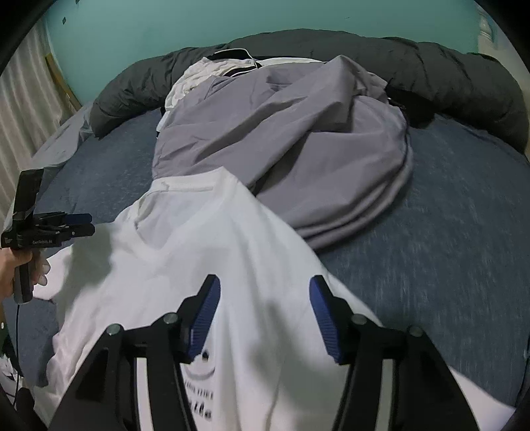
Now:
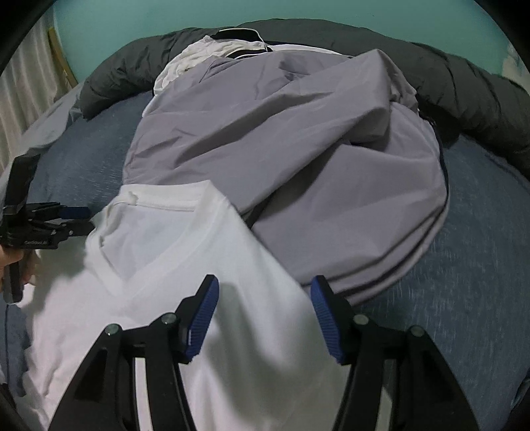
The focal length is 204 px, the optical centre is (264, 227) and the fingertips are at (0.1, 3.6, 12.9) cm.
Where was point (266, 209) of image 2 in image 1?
[264, 183]
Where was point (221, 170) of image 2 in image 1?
[229, 161]
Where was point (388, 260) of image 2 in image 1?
[357, 208]
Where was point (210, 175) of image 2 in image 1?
[222, 165]
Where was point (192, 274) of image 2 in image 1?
[212, 233]
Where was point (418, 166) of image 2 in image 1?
[369, 138]
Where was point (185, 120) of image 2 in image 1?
[198, 129]
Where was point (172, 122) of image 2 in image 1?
[188, 132]
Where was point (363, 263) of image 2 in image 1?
[336, 209]
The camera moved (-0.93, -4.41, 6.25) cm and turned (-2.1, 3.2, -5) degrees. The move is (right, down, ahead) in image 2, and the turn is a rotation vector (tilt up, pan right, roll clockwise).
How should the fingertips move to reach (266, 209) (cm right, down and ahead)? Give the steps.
In image 1: (264, 183)
Lens distortion: small
Without the rotation = (264, 183) rotated by (2.1, -3.2, 5) degrees = (257, 175)
Shift in y = 175 − 209 = -34 px
Pixels from centre = 175 − 227 = -52 px
Depth = (focal length × move down − pixels from centre × move ahead) / shift = (204 × (-4.41) − (-52) × 6.25) / (-34) = (-899.64 − (-325)) / (-34) = -574.64 / (-34) = 16.9 cm
Right of the camera = (x − centre x) × depth / focal length = (266 − 264) × 16.9 / 204 = 0.2 cm
Down from the camera = (y − centre y) × depth / focal length = (209 − 227) × 16.9 / 204 = -1.5 cm
From the fingertips = (right, down, depth) − fingertips = (0.2, -1.5, 16.9) − (0.1, 3.6, 12.9) = (0.1, -5.1, 4.0) cm
Would the fingertips close on that exact spot? no
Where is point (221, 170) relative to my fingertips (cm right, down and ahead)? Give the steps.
In image 1: (229, 161)
Lens distortion: too large to triangulate
Estimated depth ≈ 17.1 cm
Right of the camera ≈ -3.8 cm
Down from the camera ≈ -5.0 cm
From the fingertips = (right, down, depth) − fingertips = (-3.8, -5.0, 17.1) − (0.1, 3.6, 12.9) = (-3.9, -8.6, 4.2) cm
Would the fingertips close on that exact spot? no
